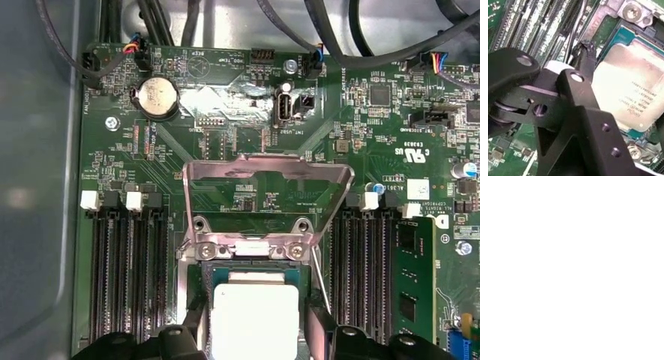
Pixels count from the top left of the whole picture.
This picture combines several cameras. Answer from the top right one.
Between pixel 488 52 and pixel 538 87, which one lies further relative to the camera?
pixel 488 52

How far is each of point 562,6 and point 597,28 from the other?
2.0 centimetres

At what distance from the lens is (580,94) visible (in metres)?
0.103

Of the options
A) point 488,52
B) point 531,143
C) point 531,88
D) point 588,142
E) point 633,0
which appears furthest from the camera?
point 531,143

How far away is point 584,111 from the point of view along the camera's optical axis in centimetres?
8.9

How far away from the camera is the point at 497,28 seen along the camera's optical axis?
14.8 cm

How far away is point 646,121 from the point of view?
15.1 centimetres

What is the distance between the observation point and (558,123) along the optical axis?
4.44 inches

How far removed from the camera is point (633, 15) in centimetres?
13.1

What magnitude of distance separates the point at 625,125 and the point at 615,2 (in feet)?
0.215

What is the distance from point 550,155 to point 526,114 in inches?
0.76

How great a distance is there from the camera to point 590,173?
74mm

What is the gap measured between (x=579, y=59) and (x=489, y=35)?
0.149ft

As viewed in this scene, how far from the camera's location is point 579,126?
0.286 feet

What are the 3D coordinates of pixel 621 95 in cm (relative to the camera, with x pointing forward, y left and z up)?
(14.4, -2.4, -0.4)

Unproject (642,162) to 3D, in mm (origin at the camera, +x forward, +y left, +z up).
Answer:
(170, -41, -46)

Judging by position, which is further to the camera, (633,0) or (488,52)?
(488,52)
